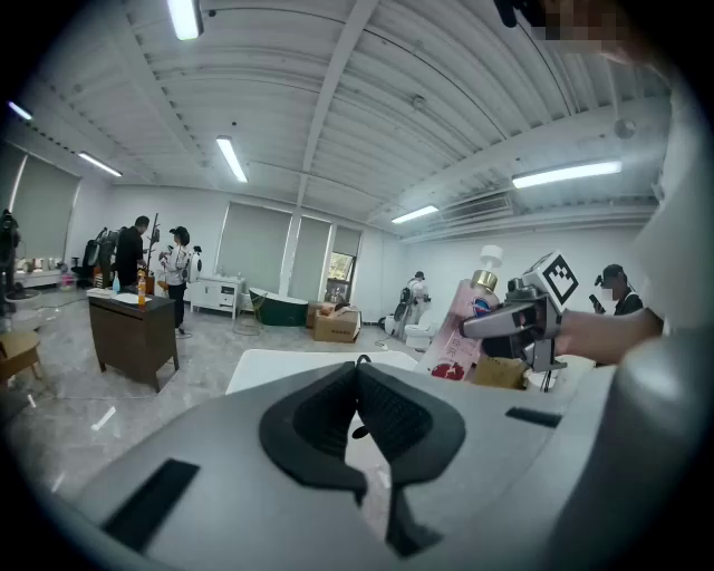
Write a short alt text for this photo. Fisheye view from a gripper in a large white room, with another gripper near a pink bottle and several people in the background.
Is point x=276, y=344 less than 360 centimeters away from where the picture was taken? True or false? True
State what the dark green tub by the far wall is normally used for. A bathtub is normally used for bathing and washing the body.
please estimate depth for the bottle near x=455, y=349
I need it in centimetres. Approximately 19 centimeters
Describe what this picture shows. A wide-angle view over a gripper's black jaws shows a bright room with a metal ceiling, a pink bottle beside a second gripper marked with a black-and-white tag, and people standing among furniture, cardboard boxes and a green bathtub.
